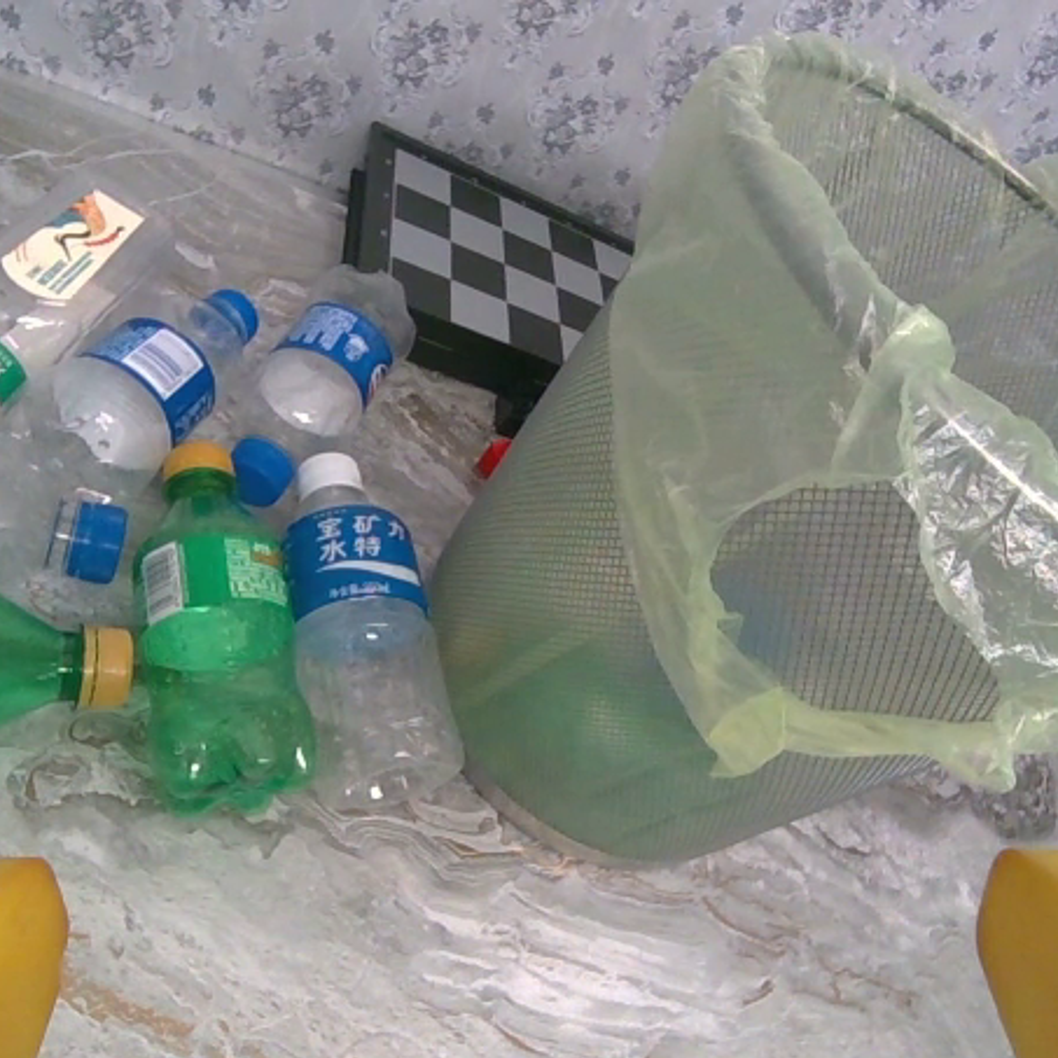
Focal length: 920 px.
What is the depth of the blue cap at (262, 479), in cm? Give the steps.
Actual span ≈ 3.1 cm
Edges: (262, 437), (262, 505)
Span in pixels = 505 − 437 = 68 px
Distance from the camera = focal length × actual span ÷ span in pixels = 920 × 3.1 ÷ 68 = 41.9 cm
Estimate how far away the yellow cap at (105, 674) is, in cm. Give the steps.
Actual span ≈ 2.8 cm
Edges: (103, 706), (110, 629)
Span in pixels = √((110 − 103)² + (706 − 629)²) = 77 px
Distance from the camera = focal length × actual span ÷ span in pixels = 920 × 2.8 ÷ 77 = 33.5 cm
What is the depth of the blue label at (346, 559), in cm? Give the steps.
Actual span ≈ 5.4 cm
Edges: (288, 563), (414, 556)
Span in pixels = √((414 − 288)² + (563 − 556)²) = 126 px
Distance from the camera = focal length × actual span ÷ span in pixels = 920 × 5.4 ÷ 126 = 39.4 cm
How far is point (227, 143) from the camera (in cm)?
62.2
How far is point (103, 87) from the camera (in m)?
0.582
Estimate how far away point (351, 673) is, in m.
0.367
